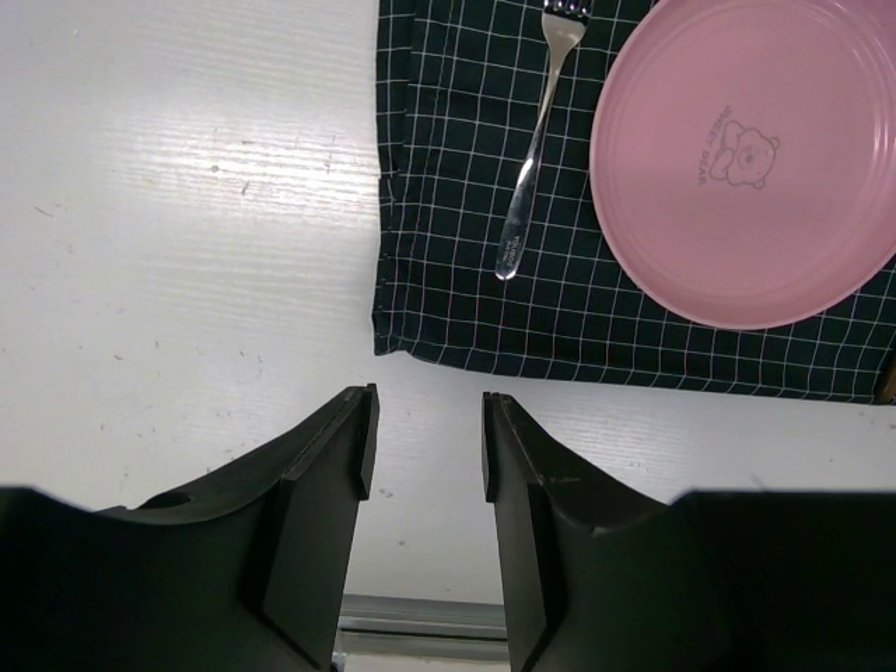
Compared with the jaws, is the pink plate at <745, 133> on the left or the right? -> Right.
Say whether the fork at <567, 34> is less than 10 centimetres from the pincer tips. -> Nope.
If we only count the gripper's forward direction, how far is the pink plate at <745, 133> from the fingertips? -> Approximately 21.2 centimetres.
